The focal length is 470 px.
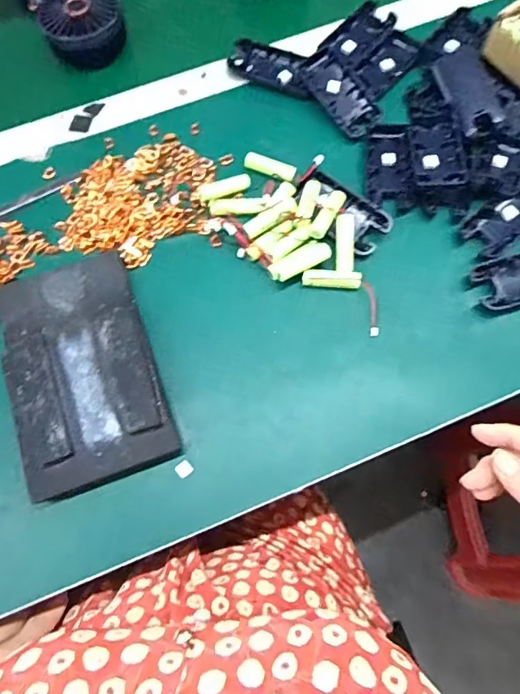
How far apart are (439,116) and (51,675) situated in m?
0.529

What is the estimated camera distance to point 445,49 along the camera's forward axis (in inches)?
19.82

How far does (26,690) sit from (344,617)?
0.599 feet

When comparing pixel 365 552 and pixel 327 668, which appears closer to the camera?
pixel 327 668

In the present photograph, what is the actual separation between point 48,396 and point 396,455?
86.8 cm

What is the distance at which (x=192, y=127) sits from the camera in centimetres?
47.9

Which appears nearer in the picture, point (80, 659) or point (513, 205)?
point (80, 659)

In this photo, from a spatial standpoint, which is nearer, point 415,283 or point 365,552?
point 415,283

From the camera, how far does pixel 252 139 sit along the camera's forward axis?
0.475m

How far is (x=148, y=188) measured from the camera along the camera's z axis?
453 millimetres

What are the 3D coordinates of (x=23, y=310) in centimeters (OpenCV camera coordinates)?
(-21.0, -3.3, 40.9)

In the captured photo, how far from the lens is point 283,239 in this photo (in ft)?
1.399

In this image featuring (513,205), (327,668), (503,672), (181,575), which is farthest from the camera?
(503,672)

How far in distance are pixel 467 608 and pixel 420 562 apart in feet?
0.369

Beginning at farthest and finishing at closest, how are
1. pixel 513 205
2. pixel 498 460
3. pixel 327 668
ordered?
1. pixel 513 205
2. pixel 498 460
3. pixel 327 668

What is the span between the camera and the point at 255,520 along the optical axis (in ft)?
1.692

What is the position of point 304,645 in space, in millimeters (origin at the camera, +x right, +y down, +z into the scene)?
(25, 167, 267)

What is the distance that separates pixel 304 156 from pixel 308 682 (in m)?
0.427

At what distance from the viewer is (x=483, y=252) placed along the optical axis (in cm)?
43.4

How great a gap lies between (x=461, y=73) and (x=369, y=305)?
27.7 centimetres

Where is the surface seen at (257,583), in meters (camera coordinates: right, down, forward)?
(-0.002, 0.192, 0.386)

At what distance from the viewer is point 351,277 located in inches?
16.45

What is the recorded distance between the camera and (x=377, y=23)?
525mm
